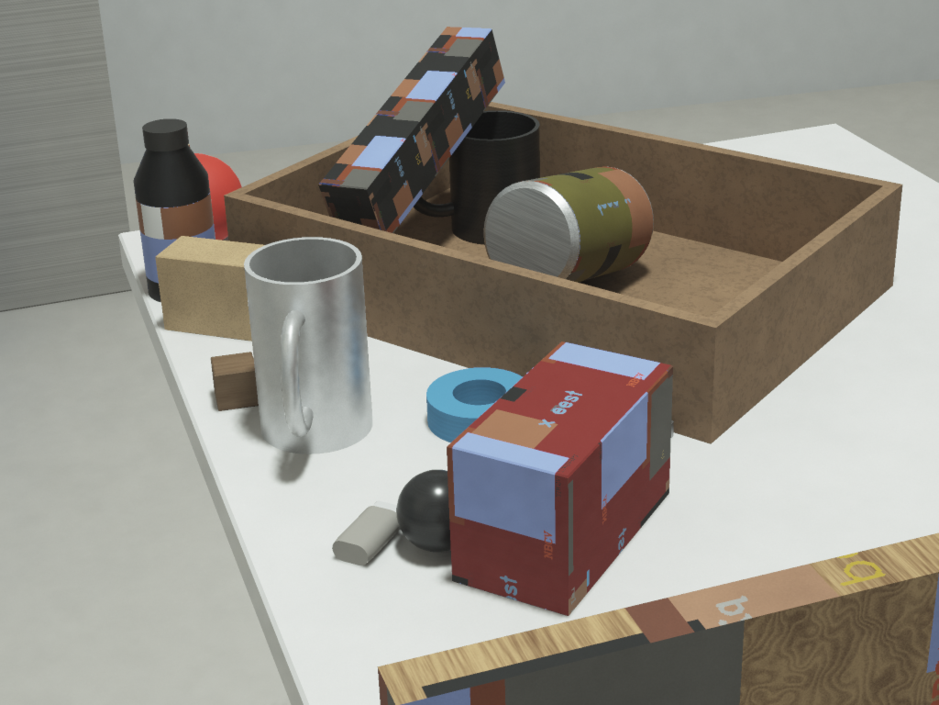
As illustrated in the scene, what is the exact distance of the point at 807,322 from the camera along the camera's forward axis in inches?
39.49

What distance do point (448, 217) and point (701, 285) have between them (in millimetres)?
226

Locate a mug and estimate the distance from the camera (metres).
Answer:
(310, 344), 0.901 metres

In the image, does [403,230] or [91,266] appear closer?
[403,230]

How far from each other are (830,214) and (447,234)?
285mm

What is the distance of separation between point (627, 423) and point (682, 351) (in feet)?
0.410

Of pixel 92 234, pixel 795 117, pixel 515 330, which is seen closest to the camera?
pixel 515 330

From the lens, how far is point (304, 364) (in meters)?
0.907

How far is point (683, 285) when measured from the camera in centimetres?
111.8

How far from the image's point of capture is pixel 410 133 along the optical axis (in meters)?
1.093

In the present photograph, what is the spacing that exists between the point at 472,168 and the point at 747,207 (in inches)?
7.87

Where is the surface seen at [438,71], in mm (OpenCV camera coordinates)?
(-22, -201, 1145)

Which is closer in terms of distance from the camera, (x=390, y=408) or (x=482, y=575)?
(x=482, y=575)

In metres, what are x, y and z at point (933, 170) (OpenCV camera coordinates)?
(0.921, -0.361, 3.184)

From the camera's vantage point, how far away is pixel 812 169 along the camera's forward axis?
3.641 feet

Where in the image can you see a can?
(570, 224)

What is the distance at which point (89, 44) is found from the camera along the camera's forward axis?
2.582 m

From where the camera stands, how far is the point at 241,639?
6.211 feet

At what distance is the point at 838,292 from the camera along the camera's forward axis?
1.033m
